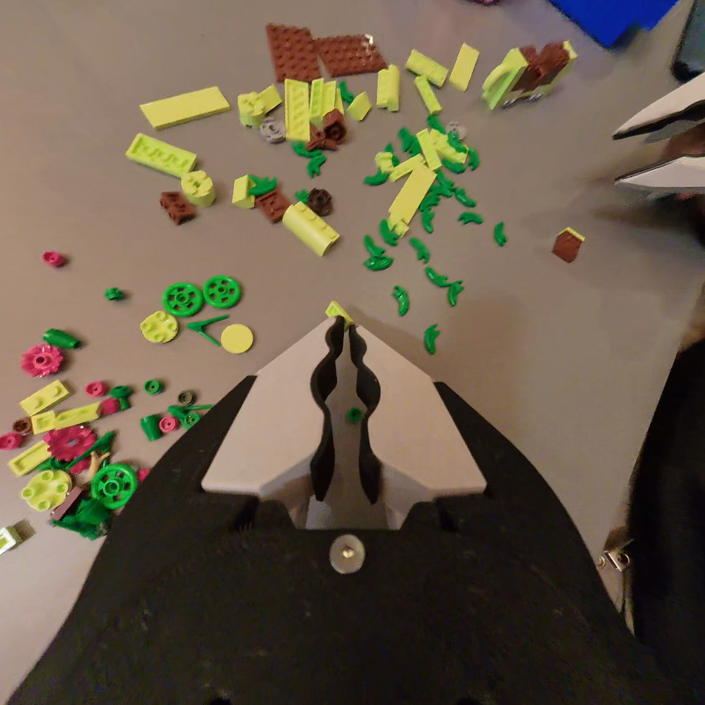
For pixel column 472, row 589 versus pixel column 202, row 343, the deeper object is pixel column 202, row 343.
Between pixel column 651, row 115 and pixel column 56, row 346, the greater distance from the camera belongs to pixel column 651, row 115.
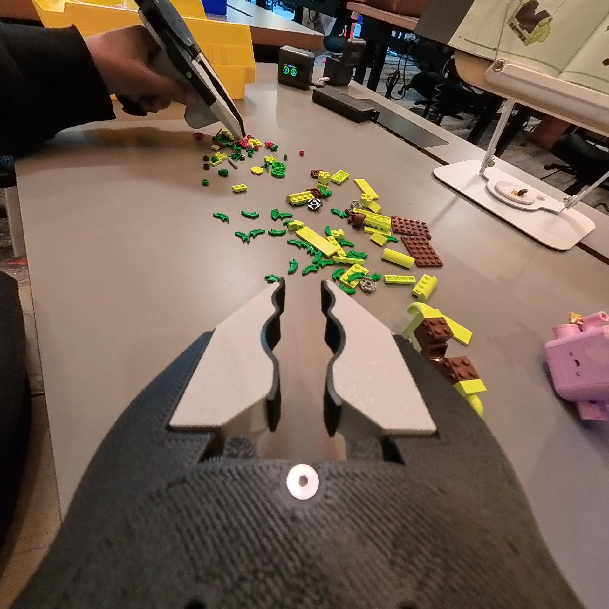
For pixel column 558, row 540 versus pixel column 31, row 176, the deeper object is pixel column 31, row 176.
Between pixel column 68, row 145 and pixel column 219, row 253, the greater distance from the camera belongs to pixel column 68, row 145.
